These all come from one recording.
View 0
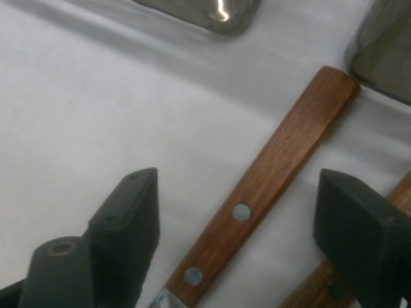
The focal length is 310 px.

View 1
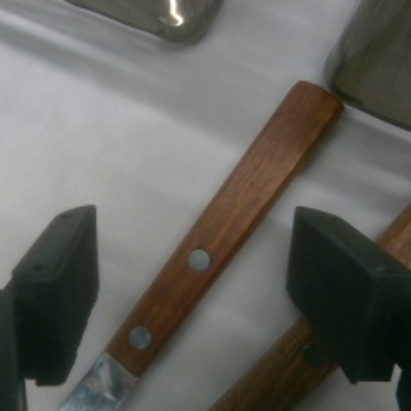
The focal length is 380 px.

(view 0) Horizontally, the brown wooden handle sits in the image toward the right.
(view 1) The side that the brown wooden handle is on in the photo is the right.
